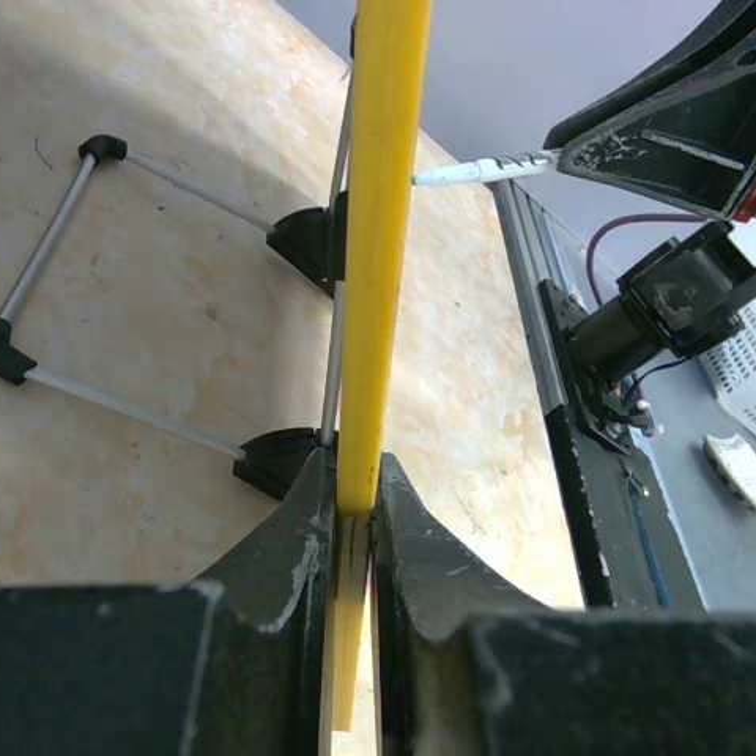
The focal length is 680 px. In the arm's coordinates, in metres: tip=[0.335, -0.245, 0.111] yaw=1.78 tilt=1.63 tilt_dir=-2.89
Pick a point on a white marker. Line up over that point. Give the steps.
White marker: pixel (534, 161)
Spot straight below the gripper: (155, 632)
Offset right in the picture: about 0.075 m
Offset up in the picture: about 0.178 m
Picture right, in the arm's axes = (cos(yaw), sin(yaw)) = (cos(1.78), sin(1.78)) = (-0.208, 0.978)
Picture up, in the arm's axes = (-sin(yaw), cos(yaw)) = (-0.978, -0.208)
Move = offset right * picture right + offset up * picture up = 0.075 * (-0.208, 0.978) + 0.178 * (-0.978, -0.208) = (-0.190, 0.036) m
New position = tip + move = (0.335, -0.245) + (-0.190, 0.036) = (0.145, -0.209) m
Length of the move = sqrt((-0.190)^2 + 0.036^2) = 0.193 m
Lined up already (within 0.02 m)? 0.193 >= 0.02, so no
